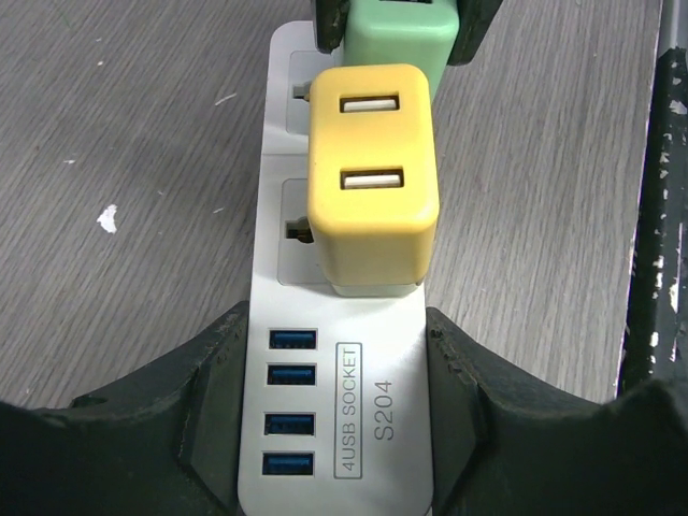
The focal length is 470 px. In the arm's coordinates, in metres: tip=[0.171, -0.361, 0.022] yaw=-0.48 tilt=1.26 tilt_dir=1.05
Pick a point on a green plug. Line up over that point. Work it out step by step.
Green plug: pixel (401, 31)
Spot straight below the gripper: (334, 316)
Gap right in the picture ~ 0.007 m
Gap up in the picture ~ 0.045 m
Picture right, in the arm's axes = (cos(yaw), sin(yaw)) = (cos(-0.48), sin(-0.48)) = (0.887, -0.462)
Picture up, in the arm's axes = (-sin(yaw), cos(yaw)) = (0.462, 0.887)
Move = gap right * picture right + gap up * picture up = 0.007 * (0.887, -0.462) + 0.045 * (0.462, 0.887) = (0.027, 0.037) m
Goal = tip + move = (0.171, -0.361) + (0.027, 0.037) = (0.198, -0.324) m
Distance to move = sqrt(0.027**2 + 0.037**2) = 0.046 m
Lined up before the move (within 0.02 m)? 0.046 >= 0.02, so no
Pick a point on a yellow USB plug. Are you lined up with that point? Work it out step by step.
Yellow USB plug: pixel (372, 169)
Spot straight below the gripper: (334, 316)
Gap right in the picture ~ 0.000 m
Gap up in the picture ~ 0.011 m
Picture right, in the arm's axes = (cos(yaw), sin(yaw)) = (cos(-0.48), sin(-0.48)) = (0.887, -0.462)
Picture up, in the arm's axes = (-sin(yaw), cos(yaw)) = (0.462, 0.887)
Move = gap right * picture right + gap up * picture up = 0.000 * (0.887, -0.462) + 0.011 * (0.462, 0.887) = (0.005, 0.010) m
Goal = tip + move = (0.171, -0.361) + (0.005, 0.010) = (0.176, -0.351) m
Distance to move = sqrt(0.005**2 + 0.010**2) = 0.011 m
Lined up (within 0.02 m)? 0.011 < 0.02, so yes
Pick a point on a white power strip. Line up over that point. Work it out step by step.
White power strip: pixel (347, 454)
Spot straight below the gripper: (334, 316)
Gap right in the picture ~ 0.001 m
Gap up in the picture ~ -0.041 m
Picture right, in the arm's axes = (cos(yaw), sin(yaw)) = (cos(-0.48), sin(-0.48)) = (0.887, -0.462)
Picture up, in the arm's axes = (-sin(yaw), cos(yaw)) = (0.462, 0.887)
Move = gap right * picture right + gap up * picture up = 0.001 * (0.887, -0.462) + (-0.041) * (0.462, 0.887) = (-0.018, -0.037) m
Goal = tip + move = (0.171, -0.361) + (-0.018, -0.037) = (0.153, -0.398) m
Distance to move = sqrt((-0.018)**2 + (-0.037)**2) = 0.041 m
Lined up before the move (within 0.02 m)? 0.041 >= 0.02, so no
